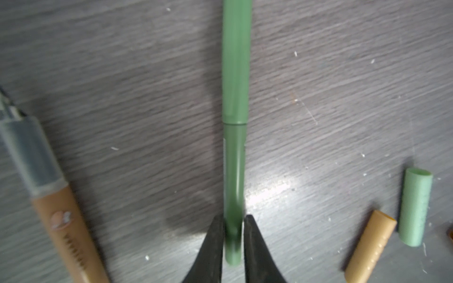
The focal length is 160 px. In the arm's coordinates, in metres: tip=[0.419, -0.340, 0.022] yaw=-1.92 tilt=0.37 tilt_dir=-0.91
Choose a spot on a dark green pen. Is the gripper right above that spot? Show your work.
Dark green pen: at (238, 130)
Spot straight below the gripper: (230, 226)
Error right in the image ≈ 0.001 m
Error up in the image ≈ 0.055 m
Image right, in the arm's axes = (cos(yaw), sin(yaw)) = (cos(-1.92), sin(-1.92)) = (-0.342, -0.940)
Image up, in the arm's axes = (-sin(yaw), cos(yaw)) = (0.940, -0.342)
Move = error right * image right + error up * image up = 0.001 * (-0.342, -0.940) + 0.055 * (0.940, -0.342) = (0.051, -0.020) m
New position = tip + move = (0.419, -0.340) + (0.051, -0.020) = (0.470, -0.360) m
Distance to move = sqrt(0.051^2 + (-0.020)^2) = 0.055 m
Lined up (within 0.02 m)? 0.055 >= 0.02, so no
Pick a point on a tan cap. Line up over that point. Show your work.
Tan cap: at (381, 224)
Spot straight below the gripper: (230, 226)
Error right in the image ≈ 0.110 m
Error up in the image ≈ -0.013 m
Image right, in the arm's axes = (cos(yaw), sin(yaw)) = (cos(-1.92), sin(-1.92)) = (-0.342, -0.940)
Image up, in the arm's axes = (-sin(yaw), cos(yaw)) = (0.940, -0.342)
Move = error right * image right + error up * image up = 0.110 * (-0.342, -0.940) + (-0.013) * (0.940, -0.342) = (-0.050, -0.099) m
New position = tip + move = (0.419, -0.340) + (-0.050, -0.099) = (0.369, -0.439) m
Distance to move = sqrt((-0.050)^2 + (-0.099)^2) = 0.111 m
Lined up to begin with (within 0.02 m)? 0.111 >= 0.02, so no
